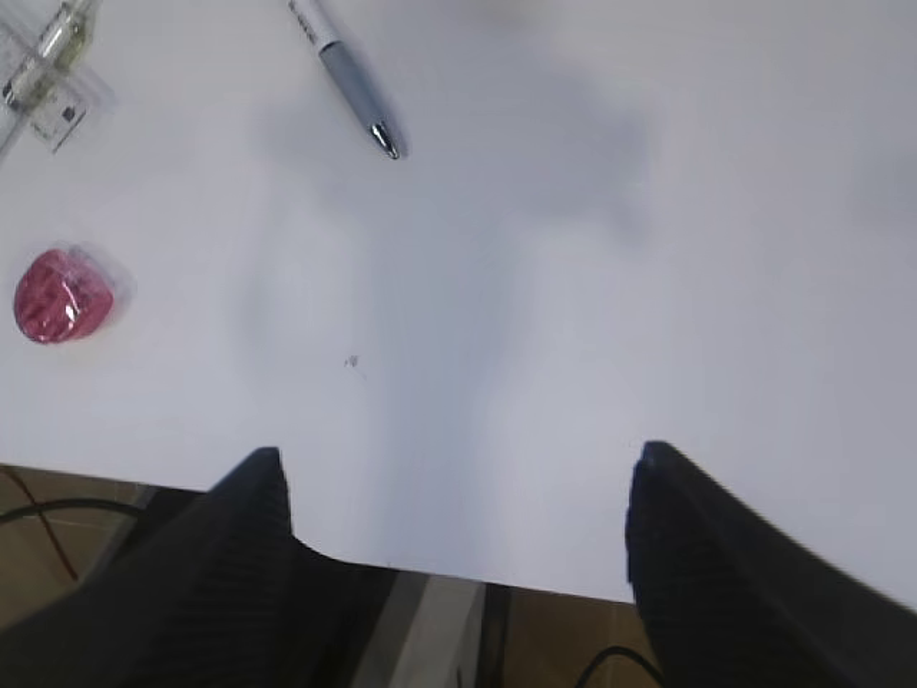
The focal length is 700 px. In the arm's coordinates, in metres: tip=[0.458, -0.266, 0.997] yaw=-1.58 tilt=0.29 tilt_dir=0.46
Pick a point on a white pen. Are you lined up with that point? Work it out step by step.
White pen: pixel (348, 78)
Spot straight below the gripper: (504, 298)
Error right in the image ≈ -0.070 m
Error up in the image ≈ 0.095 m
Image right, in the arm's axes = (cos(yaw), sin(yaw)) = (cos(-1.58), sin(-1.58)) = (-0.009, -1.000)
Image up, in the arm's axes = (-sin(yaw), cos(yaw)) = (1.000, -0.009)
Move = error right · image right + error up · image up = -0.070 · (-0.009, -1.000) + 0.095 · (1.000, -0.009) = (0.096, 0.069) m
Goal = tip + move = (0.458, -0.266) + (0.096, 0.069) = (0.554, -0.197) m
Distance to move = √(0.096² + 0.069²) = 0.118 m
Lined up (within 0.02 m)? 0.118 ≥ 0.02, so no
